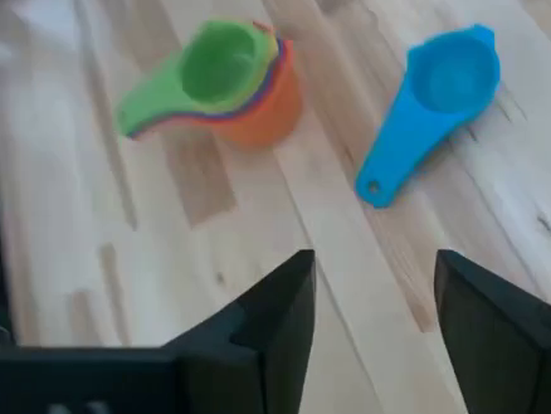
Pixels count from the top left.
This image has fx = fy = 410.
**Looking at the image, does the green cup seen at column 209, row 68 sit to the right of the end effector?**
Nope

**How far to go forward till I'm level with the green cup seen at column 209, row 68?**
Something like 8.5in.

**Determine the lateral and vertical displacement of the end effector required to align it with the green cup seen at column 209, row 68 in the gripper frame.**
Shift 4.1in left and 1.7in up.

